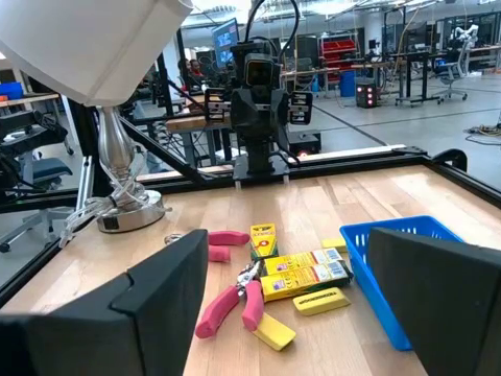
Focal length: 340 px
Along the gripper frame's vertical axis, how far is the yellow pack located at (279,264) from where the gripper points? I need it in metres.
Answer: down by 0.189 m
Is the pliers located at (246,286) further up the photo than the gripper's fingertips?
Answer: nope
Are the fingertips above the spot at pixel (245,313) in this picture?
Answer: yep
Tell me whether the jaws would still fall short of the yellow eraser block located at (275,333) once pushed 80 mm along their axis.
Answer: yep
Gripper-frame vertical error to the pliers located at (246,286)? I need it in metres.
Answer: down by 0.186 m
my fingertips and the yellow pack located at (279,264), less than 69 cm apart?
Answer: yep
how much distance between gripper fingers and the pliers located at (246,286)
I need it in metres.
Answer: about 0.294 m
